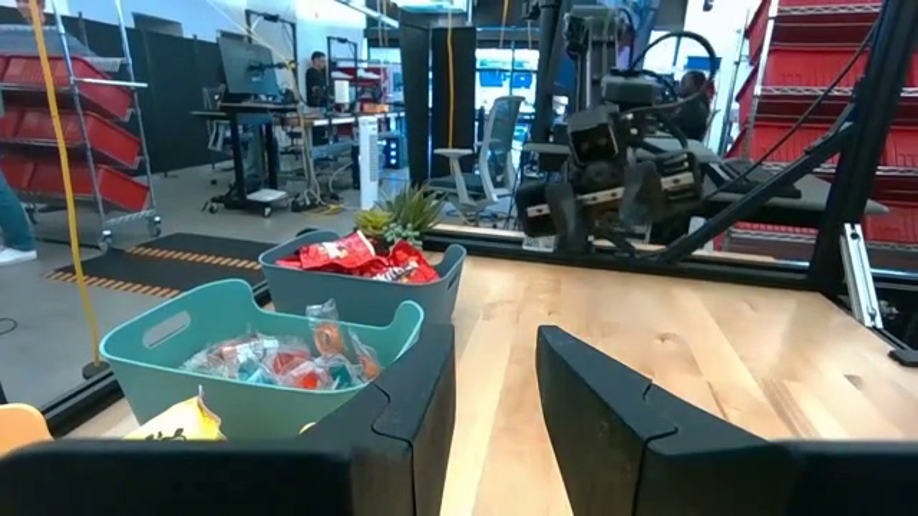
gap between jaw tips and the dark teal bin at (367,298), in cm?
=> 34.5
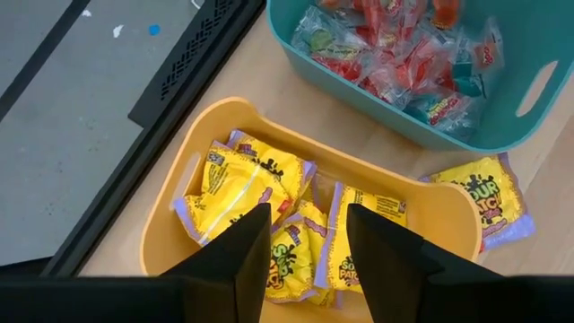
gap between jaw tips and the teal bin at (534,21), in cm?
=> 24.8
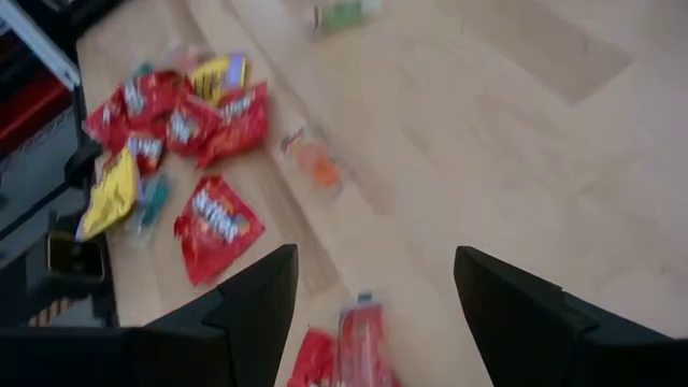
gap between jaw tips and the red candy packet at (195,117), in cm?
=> 26.7
